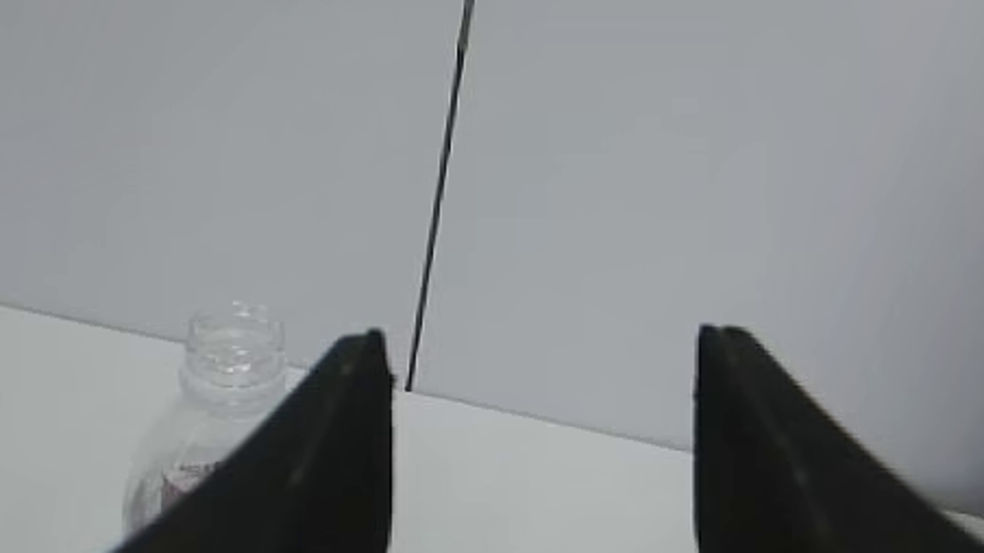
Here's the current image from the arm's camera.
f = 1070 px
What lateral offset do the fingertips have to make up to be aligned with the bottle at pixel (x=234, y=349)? 9.1 centimeters to the left
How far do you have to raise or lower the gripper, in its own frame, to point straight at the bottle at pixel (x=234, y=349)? 11.1 centimeters down
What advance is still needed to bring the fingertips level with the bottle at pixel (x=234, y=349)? 18.1 centimeters
